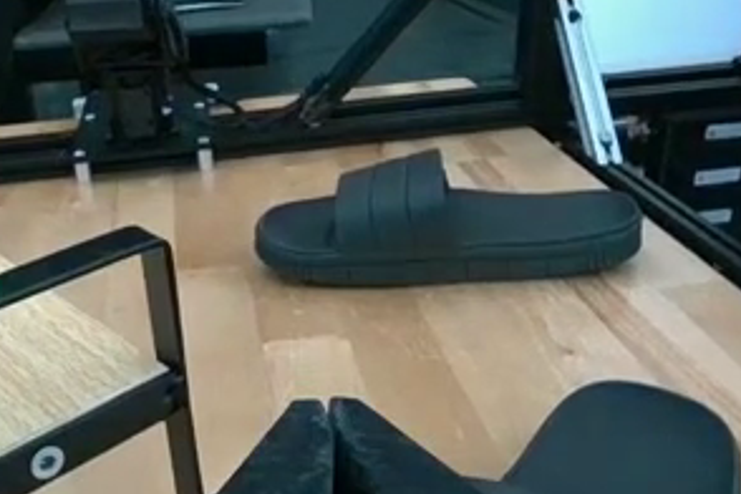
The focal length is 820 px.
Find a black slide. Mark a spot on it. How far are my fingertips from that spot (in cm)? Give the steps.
Where the fingertips would meet: pixel (327, 441), depth ≈ 11.0 cm
Black slide: pixel (404, 230), depth ≈ 48.6 cm
Forward = object depth - fingertip depth = 48.6 - 11.0 = 37.6 cm
Right of the fingertips ≈ 8.1 cm
Down from the fingertips ≈ -6.0 cm
Straight-line distance = √(forward² + right² + down²) = √(37.6² + 8.1² + (-6.0)²) = 38.9 cm
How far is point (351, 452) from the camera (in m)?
0.086
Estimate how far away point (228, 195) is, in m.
0.664
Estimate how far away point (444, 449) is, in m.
0.373
